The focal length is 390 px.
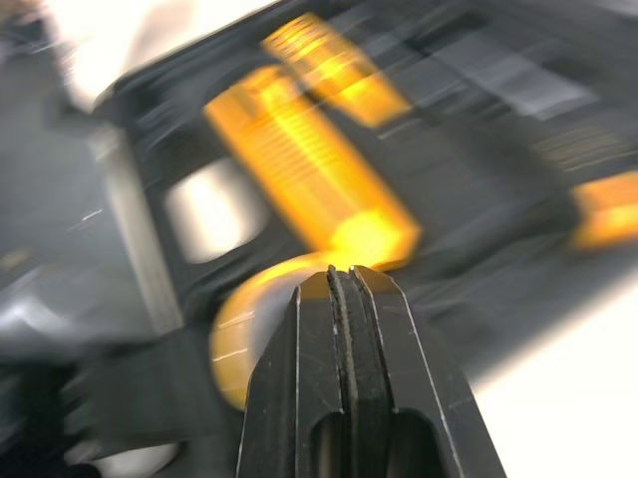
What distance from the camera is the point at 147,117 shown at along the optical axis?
0.225m

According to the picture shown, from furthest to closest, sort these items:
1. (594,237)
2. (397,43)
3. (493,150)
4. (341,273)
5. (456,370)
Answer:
(397,43)
(493,150)
(594,237)
(341,273)
(456,370)

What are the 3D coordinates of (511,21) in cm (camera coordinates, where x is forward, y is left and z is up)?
(18.0, -9.0, 10.2)

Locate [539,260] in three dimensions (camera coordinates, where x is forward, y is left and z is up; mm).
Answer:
(124, -71, -7)

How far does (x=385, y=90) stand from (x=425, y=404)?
160 mm

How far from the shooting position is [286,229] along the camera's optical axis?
0.488ft

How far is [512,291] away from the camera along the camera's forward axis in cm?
12.2

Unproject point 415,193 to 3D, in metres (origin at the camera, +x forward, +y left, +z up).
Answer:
(0.145, -0.035, 0.017)

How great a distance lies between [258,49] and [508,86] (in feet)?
0.475

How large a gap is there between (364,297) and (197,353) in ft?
0.217

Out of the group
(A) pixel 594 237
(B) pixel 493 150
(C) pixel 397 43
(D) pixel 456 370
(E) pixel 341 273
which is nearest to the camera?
(D) pixel 456 370

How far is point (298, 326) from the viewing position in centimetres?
6.9

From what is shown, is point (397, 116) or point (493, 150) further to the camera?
point (397, 116)

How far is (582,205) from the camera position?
12.6cm

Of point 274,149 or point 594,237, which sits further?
point 274,149

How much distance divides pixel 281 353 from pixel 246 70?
0.198 meters

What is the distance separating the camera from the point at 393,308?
0.236 feet

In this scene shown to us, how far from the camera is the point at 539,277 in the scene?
12.2 centimetres

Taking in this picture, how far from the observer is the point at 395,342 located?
0.065m

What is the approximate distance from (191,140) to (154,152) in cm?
1.9

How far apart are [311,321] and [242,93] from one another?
0.562 feet

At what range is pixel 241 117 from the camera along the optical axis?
19.7 centimetres

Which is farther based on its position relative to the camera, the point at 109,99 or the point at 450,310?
the point at 109,99
